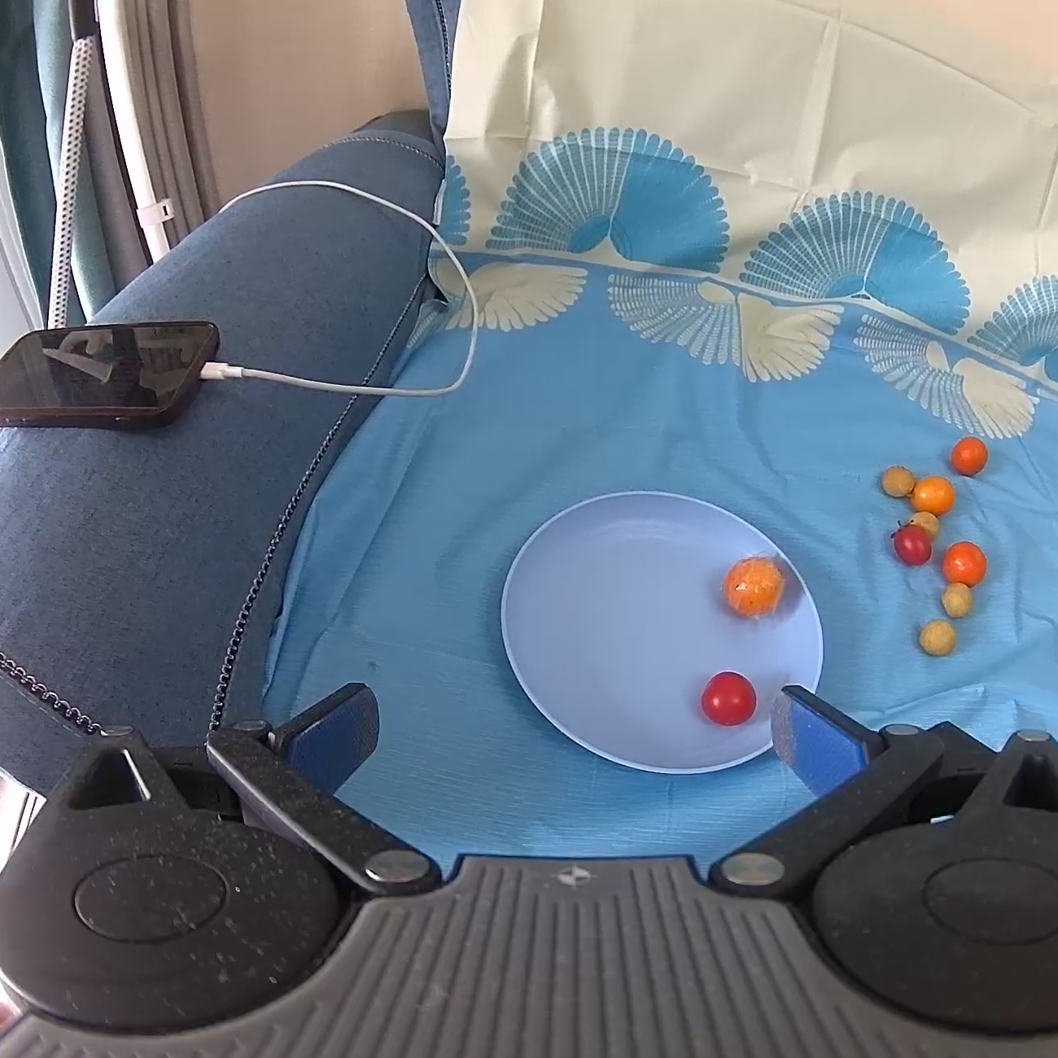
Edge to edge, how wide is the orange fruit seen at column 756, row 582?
About 3.7 cm

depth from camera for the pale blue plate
About 36.3 cm

